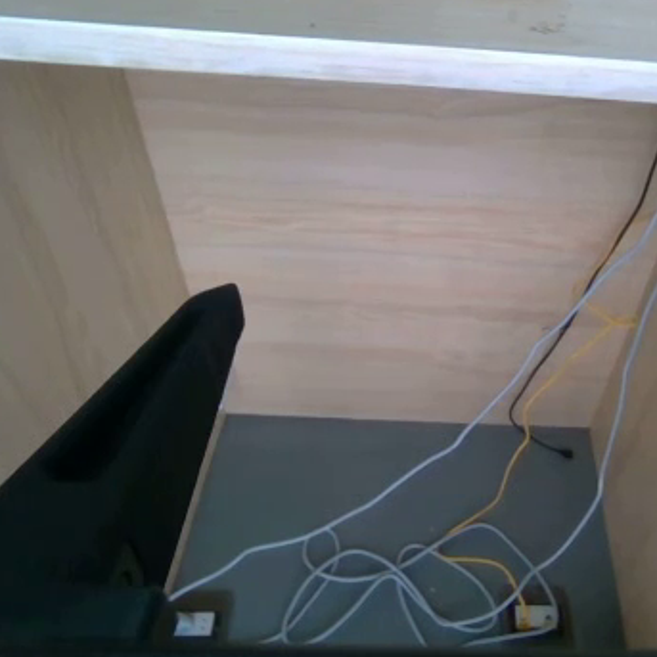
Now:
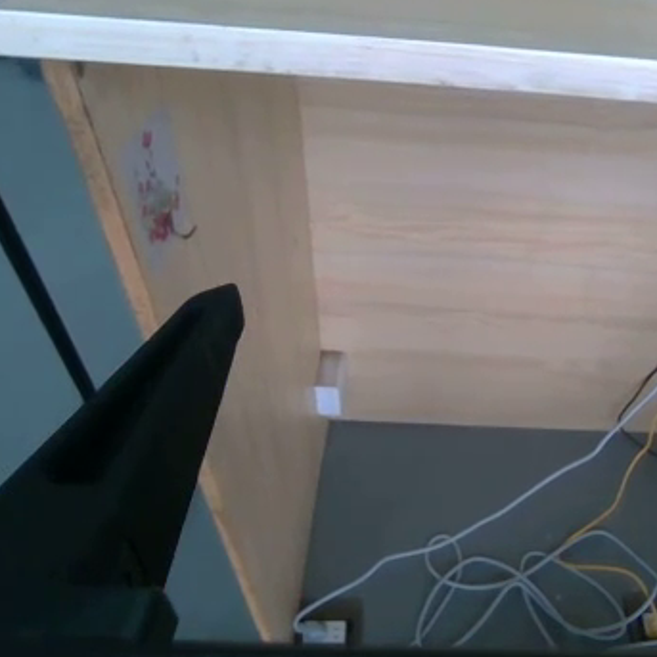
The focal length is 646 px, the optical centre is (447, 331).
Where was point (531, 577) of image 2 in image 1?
[406, 569]
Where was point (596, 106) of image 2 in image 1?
[420, 94]
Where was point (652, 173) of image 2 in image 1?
[491, 162]
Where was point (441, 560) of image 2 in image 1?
[318, 552]
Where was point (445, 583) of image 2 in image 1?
[318, 575]
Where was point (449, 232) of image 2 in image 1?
[302, 222]
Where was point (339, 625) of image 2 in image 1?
[208, 616]
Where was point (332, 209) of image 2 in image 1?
[183, 200]
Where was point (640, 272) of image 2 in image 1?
[502, 263]
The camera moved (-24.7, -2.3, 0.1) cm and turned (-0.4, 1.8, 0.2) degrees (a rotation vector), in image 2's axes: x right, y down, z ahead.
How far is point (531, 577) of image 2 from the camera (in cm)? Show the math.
Same point in image 1: (406, 569)
Lens distortion: small
Corrected for the turn = (406, 569) rotated by (0.4, -1.8, -0.2) degrees = (387, 565)
Parallax in x = 387 − 531 = -144 px
Pixels from centre = 387 − 447 = -60 px
Depth = (focal length × move right − pixels from centre × move ahead) / parallax = (646 × (-24.7) − (-60) × 0.1) / (-144) = (-15956.2 − (-6)) / (-144) = -15950.2 / (-144) = 110.8 cm
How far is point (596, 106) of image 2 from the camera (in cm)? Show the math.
Same point in image 1: (420, 94)
Lens distortion: small
Corrected for the turn = (420, 94) rotated by (0.4, -1.8, -0.2) degrees = (399, 89)
Parallax in x = 399 − 596 = -197 px
Pixels from centre = 399 − 447 = -48 px
Depth = (focal length × move right − pixels from centre × move ahead) / parallax = (646 × (-24.7) − (-48) × 0.1) / (-197) = (-15956.2 − (-4.8)) / (-197) = -15951.4 / (-197) = 81.0 cm
